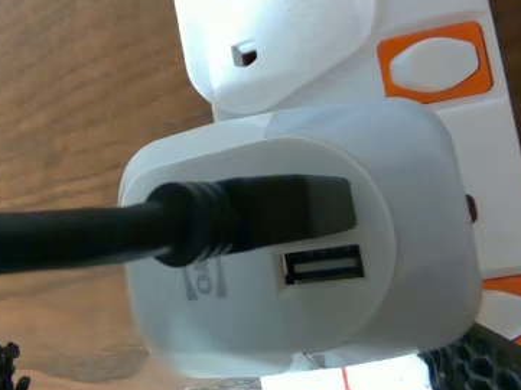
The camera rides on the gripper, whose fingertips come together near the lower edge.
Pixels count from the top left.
How much should the claw move across and up or down to aim at the adapter at x=358, y=295, in centimeters?

right: 2.4 centimeters, up: 2.7 centimeters

